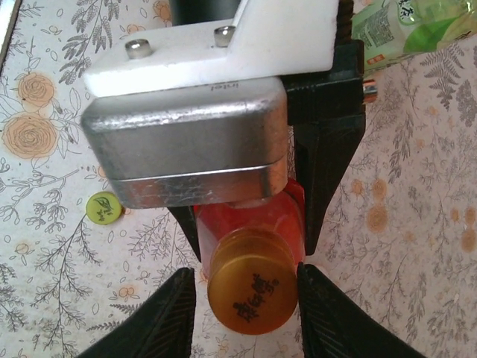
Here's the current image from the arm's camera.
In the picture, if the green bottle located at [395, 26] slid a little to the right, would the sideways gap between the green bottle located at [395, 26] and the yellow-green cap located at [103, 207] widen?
yes
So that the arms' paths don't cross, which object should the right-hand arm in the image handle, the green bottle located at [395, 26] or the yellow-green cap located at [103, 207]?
the green bottle
